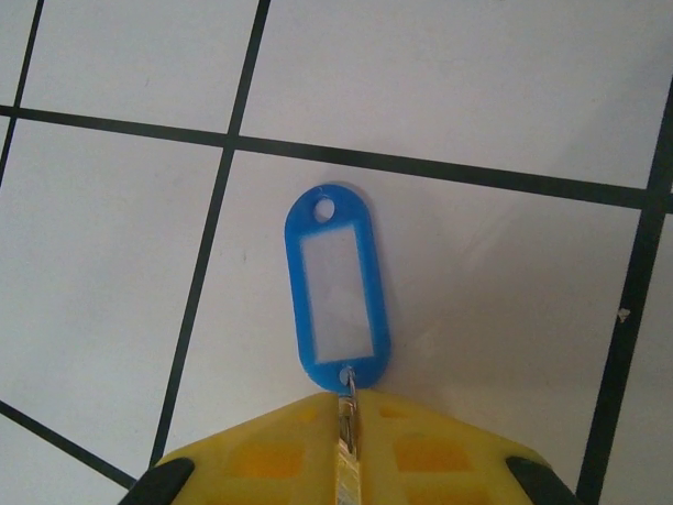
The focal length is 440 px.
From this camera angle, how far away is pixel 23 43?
0.528 feet

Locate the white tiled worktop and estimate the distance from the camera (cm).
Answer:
(482, 128), 9.4 cm

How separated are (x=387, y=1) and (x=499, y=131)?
1.73 inches

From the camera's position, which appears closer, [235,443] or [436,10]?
[235,443]

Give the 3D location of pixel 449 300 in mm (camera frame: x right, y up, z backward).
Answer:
(24, -10, -94)

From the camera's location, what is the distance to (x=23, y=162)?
154 mm

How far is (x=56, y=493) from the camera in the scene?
0.133 meters

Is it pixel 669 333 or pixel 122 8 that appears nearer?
pixel 669 333

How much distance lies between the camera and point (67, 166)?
0.145 meters

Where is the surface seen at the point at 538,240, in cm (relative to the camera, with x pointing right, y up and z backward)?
(4.1, 0.2, -8.8)

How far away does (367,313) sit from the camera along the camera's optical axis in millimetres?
99

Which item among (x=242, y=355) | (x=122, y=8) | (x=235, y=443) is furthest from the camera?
(x=122, y=8)

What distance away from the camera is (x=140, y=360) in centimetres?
12.5

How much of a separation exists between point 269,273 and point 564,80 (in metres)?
0.079

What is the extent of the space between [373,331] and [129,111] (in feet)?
0.340

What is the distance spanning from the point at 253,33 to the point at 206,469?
11.0cm

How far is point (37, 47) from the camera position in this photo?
0.157 m

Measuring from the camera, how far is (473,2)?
98mm
